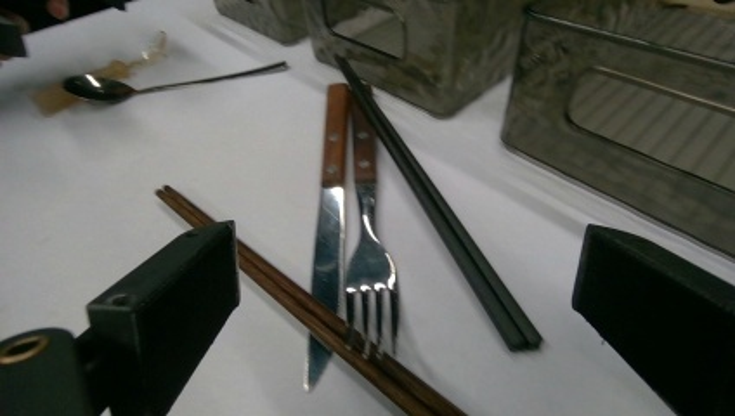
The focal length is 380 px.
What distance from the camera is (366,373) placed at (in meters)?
0.14

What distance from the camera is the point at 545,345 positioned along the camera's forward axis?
5.75 inches

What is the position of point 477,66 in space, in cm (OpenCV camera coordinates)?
(7.1, -9.1, 24.1)

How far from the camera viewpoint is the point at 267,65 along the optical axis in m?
0.33

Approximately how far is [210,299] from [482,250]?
0.438 ft

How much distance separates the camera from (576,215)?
0.18 metres

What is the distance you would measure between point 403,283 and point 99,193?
208mm

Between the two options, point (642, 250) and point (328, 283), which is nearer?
point (642, 250)

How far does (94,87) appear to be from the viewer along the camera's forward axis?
31.1cm

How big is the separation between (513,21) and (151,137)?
0.873ft

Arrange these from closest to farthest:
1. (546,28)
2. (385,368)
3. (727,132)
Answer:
(385,368) < (546,28) < (727,132)

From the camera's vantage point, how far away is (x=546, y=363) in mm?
142

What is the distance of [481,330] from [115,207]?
0.22 m

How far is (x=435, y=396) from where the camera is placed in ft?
0.44

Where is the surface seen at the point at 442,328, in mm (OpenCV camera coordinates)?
(31, 50, 156)

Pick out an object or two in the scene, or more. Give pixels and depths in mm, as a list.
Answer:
- wooden-handled knife (331, 198): 207 mm
- small gold-edged scrap (130, 65): 355 mm

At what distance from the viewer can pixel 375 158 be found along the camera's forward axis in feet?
0.73
